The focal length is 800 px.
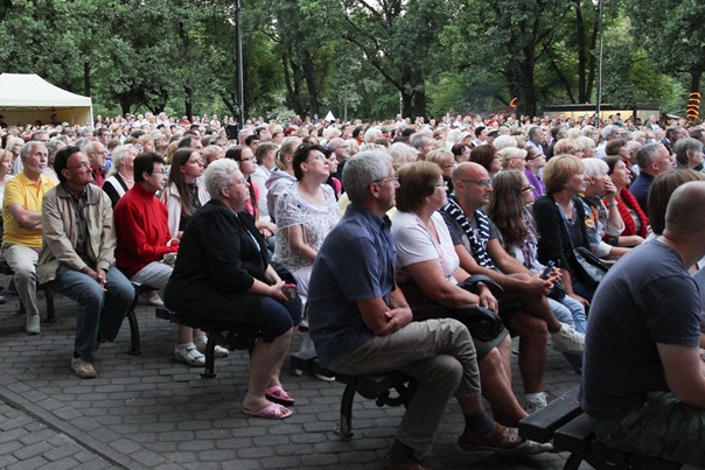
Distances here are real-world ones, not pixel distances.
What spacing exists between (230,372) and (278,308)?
118 centimetres

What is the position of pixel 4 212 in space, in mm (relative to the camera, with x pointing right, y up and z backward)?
(-3204, 203, -7322)

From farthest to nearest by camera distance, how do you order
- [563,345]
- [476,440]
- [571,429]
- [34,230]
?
[34,230], [563,345], [476,440], [571,429]

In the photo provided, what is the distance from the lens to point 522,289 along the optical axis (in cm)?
509

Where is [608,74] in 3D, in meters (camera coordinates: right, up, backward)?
(12.52, 7.87, -39.11)

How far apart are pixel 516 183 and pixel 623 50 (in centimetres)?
3558

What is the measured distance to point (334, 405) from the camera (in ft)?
17.6

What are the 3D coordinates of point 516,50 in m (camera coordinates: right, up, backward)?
(7.43, 8.35, -36.27)

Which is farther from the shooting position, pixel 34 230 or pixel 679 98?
pixel 679 98

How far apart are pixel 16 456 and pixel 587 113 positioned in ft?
95.5

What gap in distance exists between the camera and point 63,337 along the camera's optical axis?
6.92 meters

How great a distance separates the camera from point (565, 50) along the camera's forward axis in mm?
44284

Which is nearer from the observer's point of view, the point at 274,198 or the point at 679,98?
the point at 274,198

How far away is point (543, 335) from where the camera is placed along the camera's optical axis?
16.9 ft

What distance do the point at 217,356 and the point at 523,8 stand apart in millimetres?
31384

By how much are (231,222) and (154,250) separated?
176 centimetres

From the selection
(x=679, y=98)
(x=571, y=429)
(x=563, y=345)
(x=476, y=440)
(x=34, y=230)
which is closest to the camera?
(x=571, y=429)

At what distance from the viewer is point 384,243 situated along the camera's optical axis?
4285mm

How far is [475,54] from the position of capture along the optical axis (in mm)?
36323

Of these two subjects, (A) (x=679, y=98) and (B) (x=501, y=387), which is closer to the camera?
(B) (x=501, y=387)

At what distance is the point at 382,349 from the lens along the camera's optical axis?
4.14 m

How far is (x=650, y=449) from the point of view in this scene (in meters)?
3.39

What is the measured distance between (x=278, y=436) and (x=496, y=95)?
3993 cm
